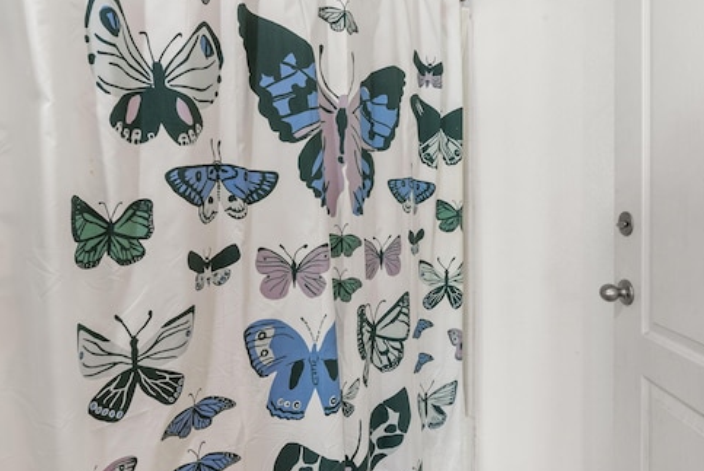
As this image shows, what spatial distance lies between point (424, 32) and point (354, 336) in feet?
2.83

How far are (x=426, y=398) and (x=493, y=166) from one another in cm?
76

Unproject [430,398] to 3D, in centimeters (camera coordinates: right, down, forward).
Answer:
(23, 48, 142)

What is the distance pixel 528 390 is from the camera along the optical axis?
1.52 metres

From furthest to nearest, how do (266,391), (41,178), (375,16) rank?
1. (375,16)
2. (266,391)
3. (41,178)

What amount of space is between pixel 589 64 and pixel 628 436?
99 centimetres

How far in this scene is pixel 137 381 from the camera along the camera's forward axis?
0.76 m

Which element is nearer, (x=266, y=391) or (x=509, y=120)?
(x=266, y=391)

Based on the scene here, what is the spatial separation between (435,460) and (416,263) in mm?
612

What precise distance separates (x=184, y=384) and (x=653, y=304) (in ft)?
3.20

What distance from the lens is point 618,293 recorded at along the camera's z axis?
1119 millimetres

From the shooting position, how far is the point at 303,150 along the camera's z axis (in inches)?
37.7

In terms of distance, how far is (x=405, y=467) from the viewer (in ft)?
4.33

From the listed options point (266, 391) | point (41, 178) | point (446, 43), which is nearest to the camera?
point (41, 178)

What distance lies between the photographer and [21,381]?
2.13ft

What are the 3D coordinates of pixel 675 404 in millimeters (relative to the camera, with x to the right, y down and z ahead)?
(661, 344, 971)

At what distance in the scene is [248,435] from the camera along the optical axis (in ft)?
3.07

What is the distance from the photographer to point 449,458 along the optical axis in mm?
1491

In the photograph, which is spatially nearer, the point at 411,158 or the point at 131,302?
the point at 131,302

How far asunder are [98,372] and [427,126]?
101cm

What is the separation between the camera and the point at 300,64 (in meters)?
0.94

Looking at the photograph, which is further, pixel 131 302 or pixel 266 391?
pixel 266 391

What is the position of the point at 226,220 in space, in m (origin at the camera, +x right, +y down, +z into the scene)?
(-0.23, -0.03, 0.87)
